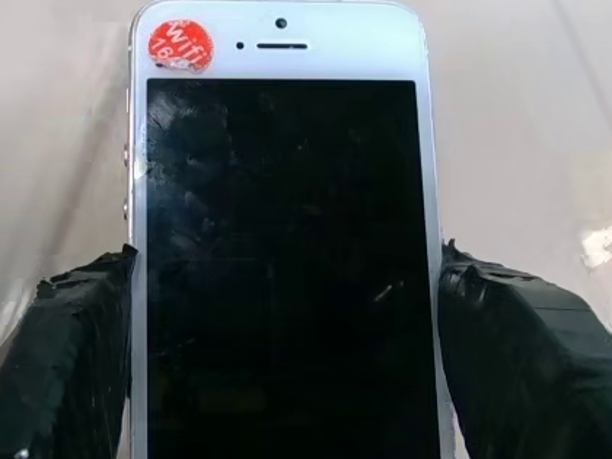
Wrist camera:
object width the small red sticker - 1.2 centimetres
camera depth of the smartphone - 9.0 centimetres
the small red sticker camera depth - 10.6 centimetres
estimated 3D distance, the smartphone seen at (x=295, y=446) to the small red sticker seen at (x=181, y=42) - 7.3 centimetres
